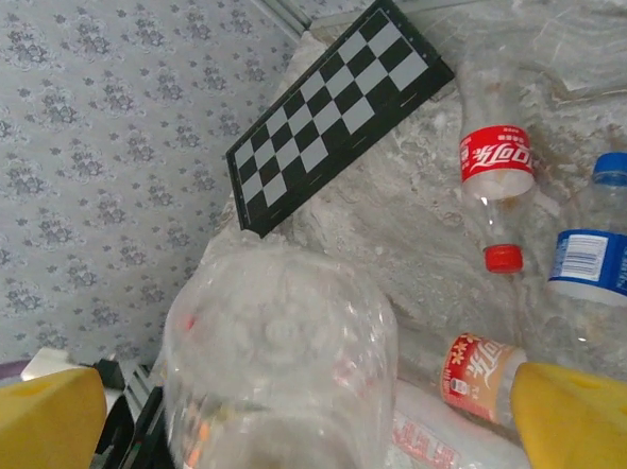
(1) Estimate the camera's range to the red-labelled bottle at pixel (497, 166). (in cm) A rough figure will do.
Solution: 37
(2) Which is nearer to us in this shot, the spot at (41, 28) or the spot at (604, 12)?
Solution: spot at (604, 12)
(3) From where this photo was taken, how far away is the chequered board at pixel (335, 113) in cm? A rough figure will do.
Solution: 57
